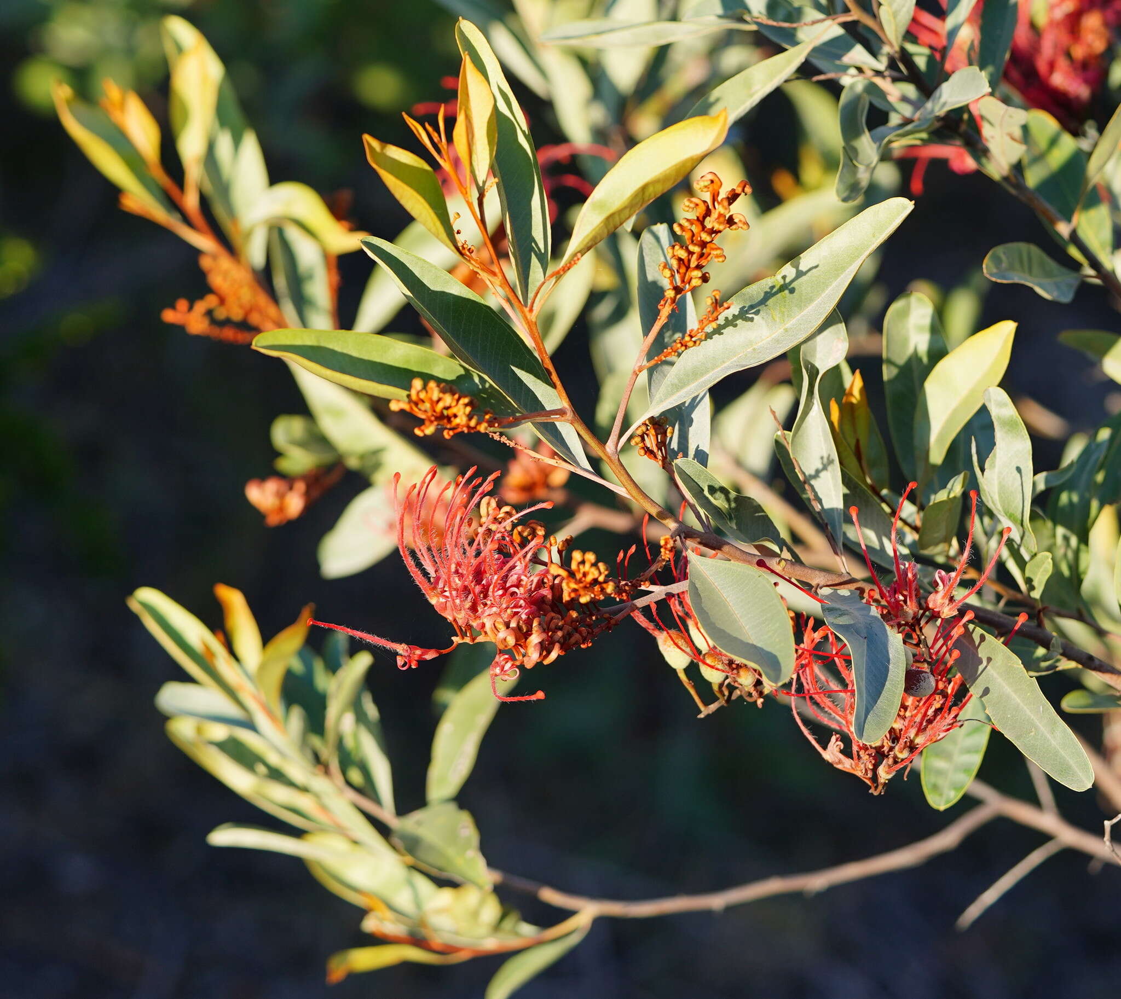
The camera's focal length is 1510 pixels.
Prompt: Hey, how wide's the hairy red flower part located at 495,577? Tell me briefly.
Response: Maybe 3.9cm.

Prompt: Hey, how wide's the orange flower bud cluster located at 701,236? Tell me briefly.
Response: Maybe 1.0cm.

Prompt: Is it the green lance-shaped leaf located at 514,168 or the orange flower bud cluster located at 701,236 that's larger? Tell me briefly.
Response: It's the green lance-shaped leaf.

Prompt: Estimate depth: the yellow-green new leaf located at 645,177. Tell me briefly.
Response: The depth is 25.3cm.

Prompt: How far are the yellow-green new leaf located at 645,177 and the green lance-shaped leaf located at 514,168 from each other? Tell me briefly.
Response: Roughly 3.0cm in a straight line.

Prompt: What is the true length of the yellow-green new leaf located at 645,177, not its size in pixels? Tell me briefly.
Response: Around 3.6cm long.

